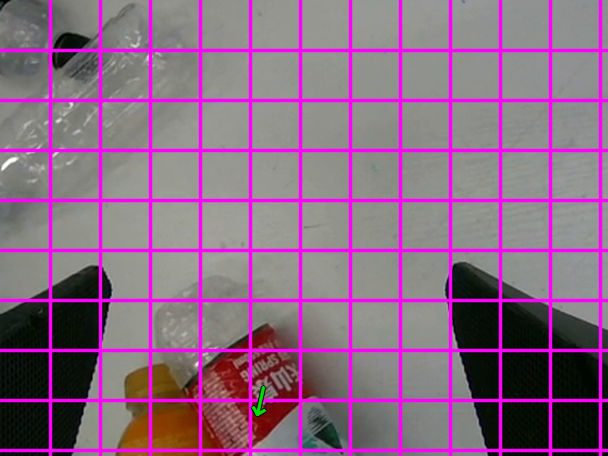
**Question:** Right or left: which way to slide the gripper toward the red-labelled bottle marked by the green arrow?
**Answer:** left

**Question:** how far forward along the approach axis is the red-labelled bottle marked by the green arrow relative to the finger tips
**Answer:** around 1.9 cm

